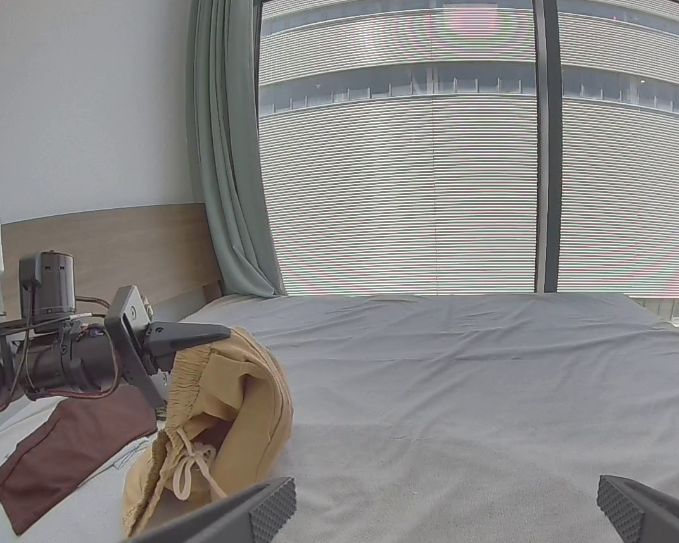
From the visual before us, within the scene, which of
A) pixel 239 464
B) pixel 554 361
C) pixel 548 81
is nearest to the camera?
pixel 239 464

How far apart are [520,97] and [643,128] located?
1.948ft

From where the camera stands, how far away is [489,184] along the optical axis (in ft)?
4.561

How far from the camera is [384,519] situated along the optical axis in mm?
344

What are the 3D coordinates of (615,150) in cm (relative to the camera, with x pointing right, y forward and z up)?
(115.0, 106.8, 58.7)

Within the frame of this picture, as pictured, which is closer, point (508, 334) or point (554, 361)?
point (554, 361)

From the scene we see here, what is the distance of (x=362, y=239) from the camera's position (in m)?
1.586

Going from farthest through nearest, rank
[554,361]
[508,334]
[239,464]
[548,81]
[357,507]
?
1. [548,81]
2. [508,334]
3. [554,361]
4. [357,507]
5. [239,464]

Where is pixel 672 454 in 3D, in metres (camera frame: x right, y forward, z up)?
(0.479, 0.269, -0.271)

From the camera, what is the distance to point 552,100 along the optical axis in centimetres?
112.3

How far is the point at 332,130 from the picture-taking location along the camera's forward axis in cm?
154.6

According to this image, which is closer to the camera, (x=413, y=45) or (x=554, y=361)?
(x=554, y=361)

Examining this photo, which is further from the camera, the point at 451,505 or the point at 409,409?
the point at 409,409

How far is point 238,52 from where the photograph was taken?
57.62 inches

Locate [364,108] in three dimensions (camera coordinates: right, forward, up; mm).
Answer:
(83, 1492, 761)

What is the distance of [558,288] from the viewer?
1.237 meters

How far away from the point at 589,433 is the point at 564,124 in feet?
4.291

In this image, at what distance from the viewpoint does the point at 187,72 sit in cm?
158.8

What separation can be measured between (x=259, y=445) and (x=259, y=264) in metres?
1.408

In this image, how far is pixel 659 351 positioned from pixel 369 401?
2.548ft

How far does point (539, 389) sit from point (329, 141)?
1.400m

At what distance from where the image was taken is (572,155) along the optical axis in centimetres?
114.6

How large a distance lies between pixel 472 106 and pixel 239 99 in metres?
1.068
